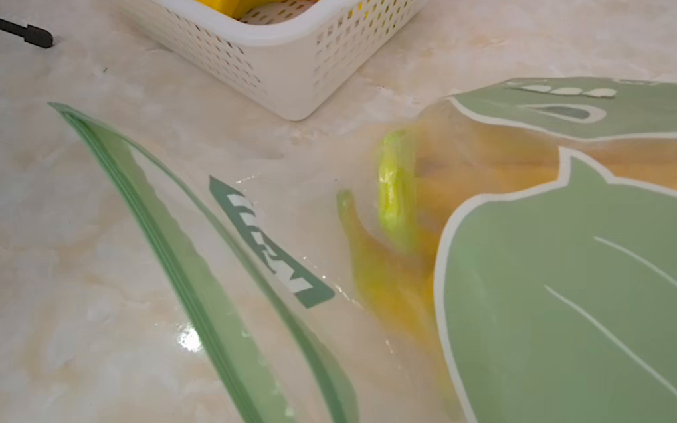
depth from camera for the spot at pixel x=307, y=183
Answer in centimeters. 32.5cm or so.
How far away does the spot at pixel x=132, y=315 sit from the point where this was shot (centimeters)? About 28.3cm from the camera.
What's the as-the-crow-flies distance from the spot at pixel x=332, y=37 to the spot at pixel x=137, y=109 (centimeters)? The distance is about 18.9cm.
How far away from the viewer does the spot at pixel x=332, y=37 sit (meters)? Depth: 0.298m.
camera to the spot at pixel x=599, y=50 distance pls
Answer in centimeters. It's 37.5cm away.
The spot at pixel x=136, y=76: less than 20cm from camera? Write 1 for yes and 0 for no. 0
